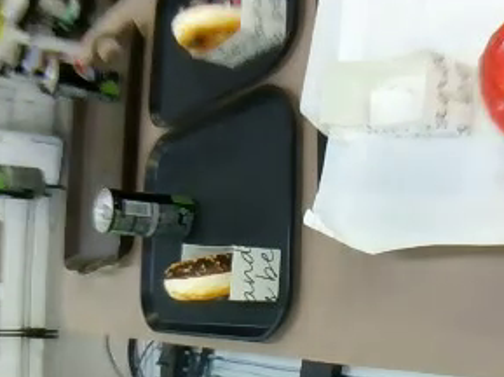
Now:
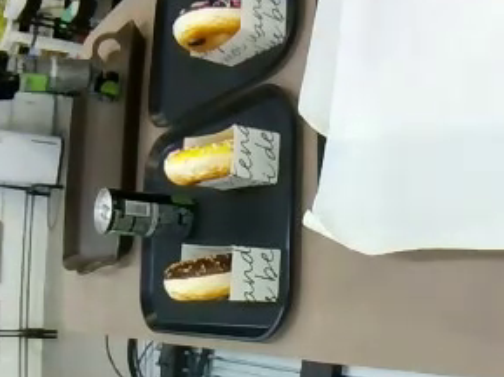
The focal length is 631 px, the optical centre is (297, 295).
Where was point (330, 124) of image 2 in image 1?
[332, 123]
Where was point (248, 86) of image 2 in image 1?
[248, 86]
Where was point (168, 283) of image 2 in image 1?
[168, 283]
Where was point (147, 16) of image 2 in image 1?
[147, 15]
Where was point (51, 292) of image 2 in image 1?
[52, 291]
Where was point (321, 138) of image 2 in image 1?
[322, 137]
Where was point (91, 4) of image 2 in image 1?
[90, 2]
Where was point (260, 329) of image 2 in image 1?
[260, 328]
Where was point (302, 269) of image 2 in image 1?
[302, 269]
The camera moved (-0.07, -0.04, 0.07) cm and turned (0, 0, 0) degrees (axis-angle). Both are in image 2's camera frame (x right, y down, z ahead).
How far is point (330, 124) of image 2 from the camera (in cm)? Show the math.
Match in image 1: (332, 123)
Lens distortion: small
With the camera's turn undone = (332, 123) rotated by (0, 0, 0) degrees = (332, 123)
Disparity in x = 332 − 330 = 2 px, too small to triangulate
Depth by eye ≈ 52.1 cm
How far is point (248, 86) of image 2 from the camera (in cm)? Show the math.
Match in image 1: (248, 86)
Lens distortion: too large to triangulate
Depth by eye ≈ 68.2 cm
